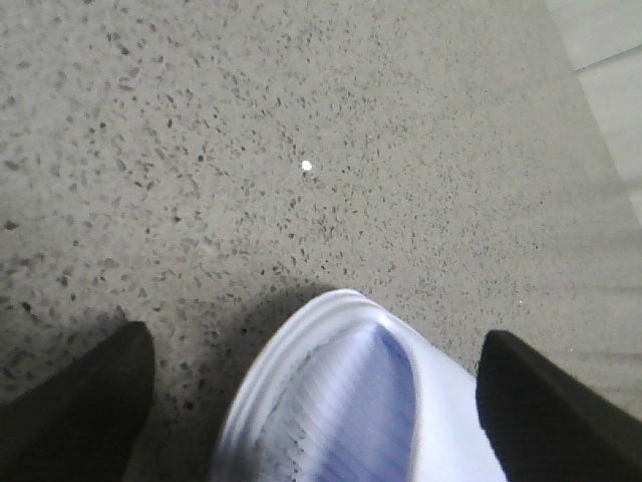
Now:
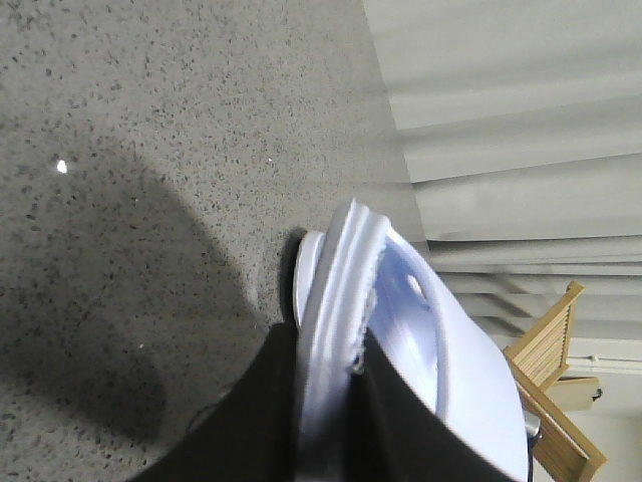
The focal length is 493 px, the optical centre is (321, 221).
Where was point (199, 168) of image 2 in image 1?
[460, 328]
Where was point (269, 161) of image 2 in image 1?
[520, 303]
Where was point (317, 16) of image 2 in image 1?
[549, 136]
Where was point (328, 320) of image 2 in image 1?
moved
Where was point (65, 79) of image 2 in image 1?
[358, 275]
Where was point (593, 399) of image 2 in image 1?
out of view
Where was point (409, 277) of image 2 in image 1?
moved
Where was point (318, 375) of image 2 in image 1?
moved
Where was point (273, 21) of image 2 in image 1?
[511, 157]
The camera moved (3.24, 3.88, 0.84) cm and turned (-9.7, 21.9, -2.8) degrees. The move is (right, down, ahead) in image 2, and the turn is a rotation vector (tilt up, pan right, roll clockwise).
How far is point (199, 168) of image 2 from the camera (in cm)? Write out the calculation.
In image 1: (460, 328)
Lens distortion: small
Corrected for the turn = (460, 328) rotated by (9.7, -21.9, 2.8) degrees = (263, 242)
Shift in y = 242 - 168 = 74 px
Pixels from centre = 242 - 221 = 21 px
Depth = (focal length * move down - pixels from centre * move ahead) / shift = (493 * 3.88 - 21 * 0.84) / 74 = (1912.84 - 17.64) / 74 = 1895.2 / 74 = 25.6 cm
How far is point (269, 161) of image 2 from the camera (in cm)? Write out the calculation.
In image 1: (520, 303)
Lens distortion: small
Corrected for the turn = (520, 303) rotated by (9.7, -21.9, 2.8) degrees = (318, 219)
Shift in y = 219 - 161 = 58 px
Pixels from centre = 219 - 221 = -2 px
Depth = (focal length * move down - pixels from centre * move ahead) / shift = (493 * 3.88 - (-2) * 0.84) / 58 = (1912.84 - (-1.68)) / 58 = 1914.52 / 58 = 33.0 cm
